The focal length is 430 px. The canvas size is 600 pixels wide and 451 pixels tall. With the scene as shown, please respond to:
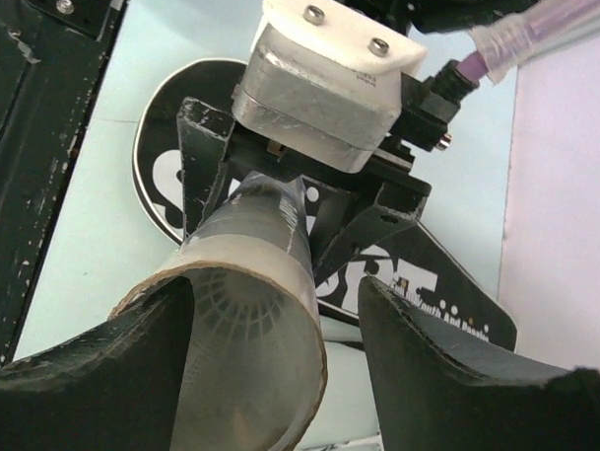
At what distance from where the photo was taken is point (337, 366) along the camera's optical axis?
0.553 meters

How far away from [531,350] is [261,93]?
776 millimetres

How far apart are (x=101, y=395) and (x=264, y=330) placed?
92mm

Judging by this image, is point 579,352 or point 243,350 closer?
point 243,350

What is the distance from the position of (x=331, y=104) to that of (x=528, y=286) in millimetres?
774

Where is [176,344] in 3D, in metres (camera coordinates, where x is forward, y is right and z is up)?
(0.123, -0.037, -0.035)

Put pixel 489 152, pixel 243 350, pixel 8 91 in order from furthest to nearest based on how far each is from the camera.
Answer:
pixel 489 152, pixel 8 91, pixel 243 350

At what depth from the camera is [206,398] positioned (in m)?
0.138

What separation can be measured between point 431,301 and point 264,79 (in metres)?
0.602

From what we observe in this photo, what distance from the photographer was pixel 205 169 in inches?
7.32

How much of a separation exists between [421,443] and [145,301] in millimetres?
74

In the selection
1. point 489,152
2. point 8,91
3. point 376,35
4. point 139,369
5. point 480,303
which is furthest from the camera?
point 489,152

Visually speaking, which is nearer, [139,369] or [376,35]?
[139,369]

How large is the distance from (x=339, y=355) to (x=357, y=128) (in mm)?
485

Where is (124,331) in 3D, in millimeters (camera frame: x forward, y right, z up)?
(90, -38, -23)

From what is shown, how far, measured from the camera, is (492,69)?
0.113 meters

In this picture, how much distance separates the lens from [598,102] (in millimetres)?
756

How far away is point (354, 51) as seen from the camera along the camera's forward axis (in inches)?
4.41

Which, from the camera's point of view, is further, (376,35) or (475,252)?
(475,252)

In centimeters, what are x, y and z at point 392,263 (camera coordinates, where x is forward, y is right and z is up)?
(61.7, 13.2, -5.4)

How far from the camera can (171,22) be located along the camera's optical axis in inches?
18.31

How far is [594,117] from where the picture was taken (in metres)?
0.754

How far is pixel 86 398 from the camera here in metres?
0.066
